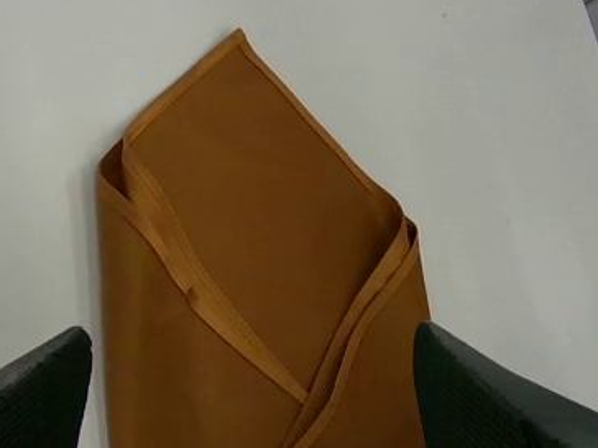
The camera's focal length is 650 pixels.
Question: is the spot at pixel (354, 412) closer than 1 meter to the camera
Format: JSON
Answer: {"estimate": true}

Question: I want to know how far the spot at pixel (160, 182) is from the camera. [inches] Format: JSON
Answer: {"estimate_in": 14.6}

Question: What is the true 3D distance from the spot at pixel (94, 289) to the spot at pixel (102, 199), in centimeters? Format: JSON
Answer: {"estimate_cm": 5.1}

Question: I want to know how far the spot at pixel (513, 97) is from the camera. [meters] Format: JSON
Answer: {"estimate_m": 0.645}

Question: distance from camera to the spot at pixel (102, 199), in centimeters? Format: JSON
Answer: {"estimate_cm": 34.5}

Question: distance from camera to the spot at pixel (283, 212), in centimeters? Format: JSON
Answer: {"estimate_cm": 42.2}

